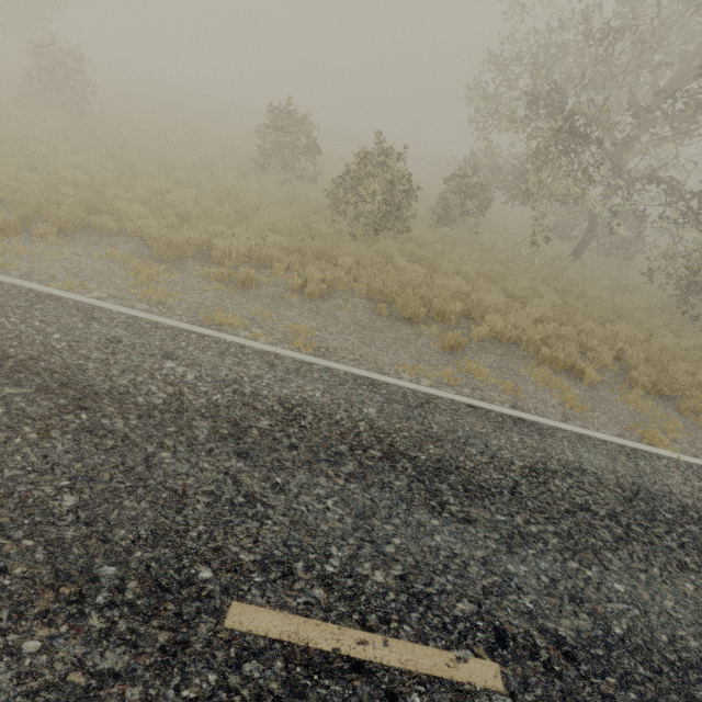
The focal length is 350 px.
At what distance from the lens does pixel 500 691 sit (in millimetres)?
2734

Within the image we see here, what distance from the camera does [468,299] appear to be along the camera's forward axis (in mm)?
9891

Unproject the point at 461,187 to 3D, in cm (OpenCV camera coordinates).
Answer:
(468, -696, 1489)

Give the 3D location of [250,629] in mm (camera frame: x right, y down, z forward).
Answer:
(-766, 2123, 2680)

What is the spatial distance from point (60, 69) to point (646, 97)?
26.2 metres

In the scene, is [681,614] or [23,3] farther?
[23,3]

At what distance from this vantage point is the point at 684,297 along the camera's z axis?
558 inches

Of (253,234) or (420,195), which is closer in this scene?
(253,234)

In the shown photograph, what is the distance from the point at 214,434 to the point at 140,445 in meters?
0.73

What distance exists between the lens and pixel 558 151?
37.4 feet

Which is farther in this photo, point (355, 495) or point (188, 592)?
point (355, 495)

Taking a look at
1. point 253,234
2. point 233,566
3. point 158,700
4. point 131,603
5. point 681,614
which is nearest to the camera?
point 158,700

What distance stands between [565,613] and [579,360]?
232 inches

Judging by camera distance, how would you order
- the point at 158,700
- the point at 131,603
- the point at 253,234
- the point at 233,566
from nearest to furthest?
1. the point at 158,700
2. the point at 131,603
3. the point at 233,566
4. the point at 253,234

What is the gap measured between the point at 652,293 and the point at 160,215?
63.4ft

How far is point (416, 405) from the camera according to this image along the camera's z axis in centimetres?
543

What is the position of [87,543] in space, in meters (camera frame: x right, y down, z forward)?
(-2.16, 1.58, 2.88)

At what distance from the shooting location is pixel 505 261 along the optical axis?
14.5m

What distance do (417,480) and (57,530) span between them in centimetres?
347

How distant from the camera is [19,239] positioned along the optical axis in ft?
22.8

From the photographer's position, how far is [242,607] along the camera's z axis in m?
2.78

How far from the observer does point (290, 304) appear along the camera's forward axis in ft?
24.3

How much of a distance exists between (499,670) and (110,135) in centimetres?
2026
